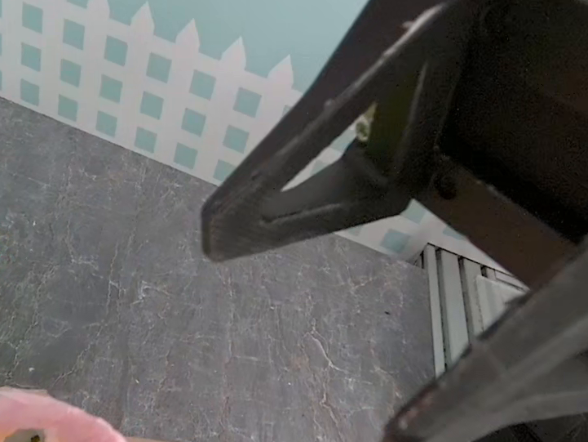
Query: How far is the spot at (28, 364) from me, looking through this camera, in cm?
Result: 39.8
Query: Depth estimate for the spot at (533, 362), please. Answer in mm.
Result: 93
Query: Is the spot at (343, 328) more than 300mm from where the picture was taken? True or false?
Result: true
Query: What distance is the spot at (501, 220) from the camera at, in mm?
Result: 159
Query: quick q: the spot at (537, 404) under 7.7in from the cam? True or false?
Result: true
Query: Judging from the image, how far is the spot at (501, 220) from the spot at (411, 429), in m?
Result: 0.081
